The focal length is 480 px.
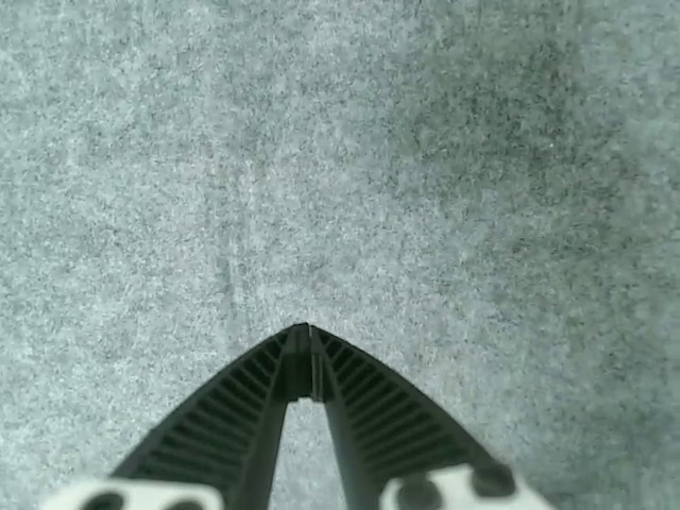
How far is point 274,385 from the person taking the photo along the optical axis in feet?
0.348

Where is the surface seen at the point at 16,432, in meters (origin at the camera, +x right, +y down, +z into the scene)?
(-0.166, 0.092, 0.248)

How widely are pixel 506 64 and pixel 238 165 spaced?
0.123 m

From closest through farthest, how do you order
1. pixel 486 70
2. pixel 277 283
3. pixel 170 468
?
pixel 170 468 → pixel 486 70 → pixel 277 283

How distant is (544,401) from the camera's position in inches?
8.93

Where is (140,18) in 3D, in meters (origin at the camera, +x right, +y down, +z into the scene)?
(-0.085, -0.103, 0.209)

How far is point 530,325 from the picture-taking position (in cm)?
22.1

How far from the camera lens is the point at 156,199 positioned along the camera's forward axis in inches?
8.72

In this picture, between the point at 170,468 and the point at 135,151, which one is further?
the point at 135,151

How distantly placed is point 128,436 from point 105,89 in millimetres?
168

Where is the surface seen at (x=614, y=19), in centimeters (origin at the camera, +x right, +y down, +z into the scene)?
(11.4, -9.7, 19.7)

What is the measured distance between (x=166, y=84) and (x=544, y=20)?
0.535ft

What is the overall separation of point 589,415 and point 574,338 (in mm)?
39

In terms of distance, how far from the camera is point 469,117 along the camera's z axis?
0.207 meters

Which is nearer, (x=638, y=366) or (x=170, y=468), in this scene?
(x=170, y=468)

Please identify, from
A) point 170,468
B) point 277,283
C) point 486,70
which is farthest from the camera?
point 277,283

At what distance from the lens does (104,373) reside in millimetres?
239

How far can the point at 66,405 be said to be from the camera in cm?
24.3

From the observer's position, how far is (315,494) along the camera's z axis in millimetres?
242

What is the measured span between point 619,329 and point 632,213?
0.053m

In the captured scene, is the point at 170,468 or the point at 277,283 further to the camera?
the point at 277,283

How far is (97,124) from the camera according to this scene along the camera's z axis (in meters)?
0.218

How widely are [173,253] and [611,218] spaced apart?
0.198 meters
